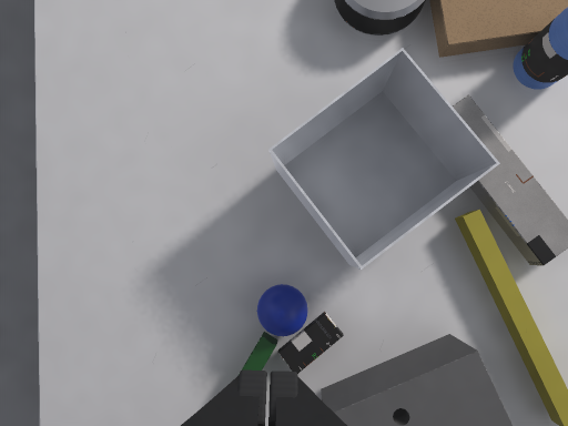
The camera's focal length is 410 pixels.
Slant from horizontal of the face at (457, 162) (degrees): 90
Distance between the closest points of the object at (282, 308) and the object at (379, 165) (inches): 2
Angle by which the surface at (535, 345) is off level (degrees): 0
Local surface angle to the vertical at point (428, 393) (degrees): 90
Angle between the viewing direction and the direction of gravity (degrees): 6
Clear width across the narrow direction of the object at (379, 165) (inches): 4
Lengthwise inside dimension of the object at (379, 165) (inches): 5
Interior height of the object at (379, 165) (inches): 3
